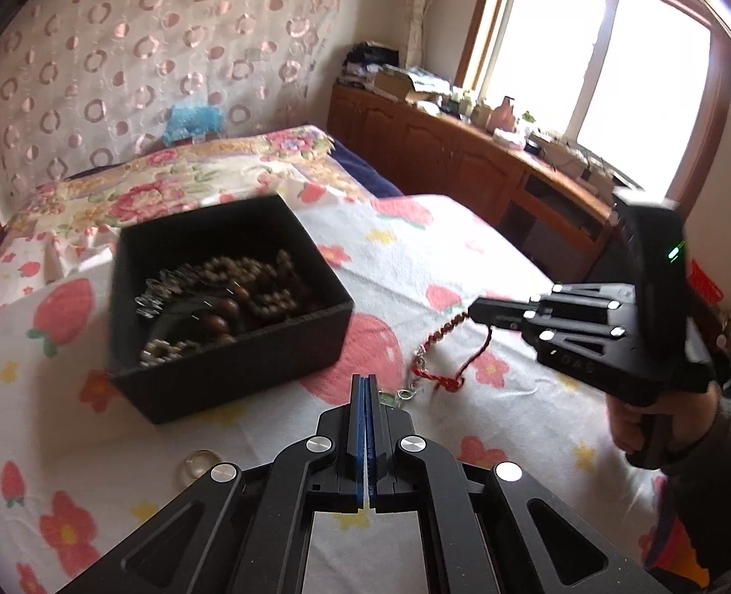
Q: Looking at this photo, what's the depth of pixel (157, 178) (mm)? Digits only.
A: 849
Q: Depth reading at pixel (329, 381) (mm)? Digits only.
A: 183
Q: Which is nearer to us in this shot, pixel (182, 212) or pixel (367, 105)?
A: pixel (182, 212)
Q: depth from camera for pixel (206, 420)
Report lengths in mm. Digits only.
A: 146
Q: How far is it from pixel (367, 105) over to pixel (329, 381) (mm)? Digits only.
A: 1917
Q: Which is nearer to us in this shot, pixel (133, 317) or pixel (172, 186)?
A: pixel (133, 317)
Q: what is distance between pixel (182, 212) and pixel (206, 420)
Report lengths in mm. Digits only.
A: 142
